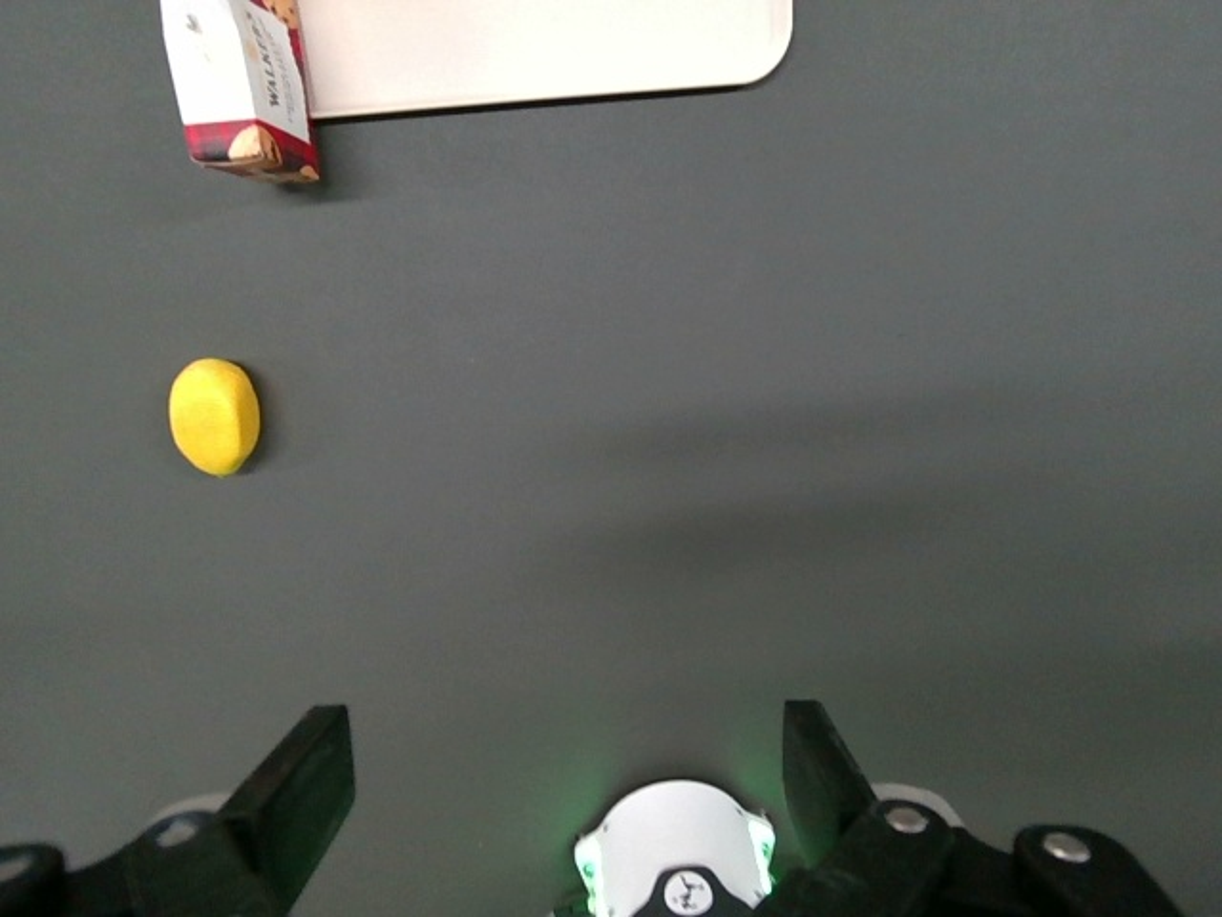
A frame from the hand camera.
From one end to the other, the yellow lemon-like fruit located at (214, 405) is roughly 3.4 in.
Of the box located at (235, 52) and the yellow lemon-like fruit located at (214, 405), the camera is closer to the box.
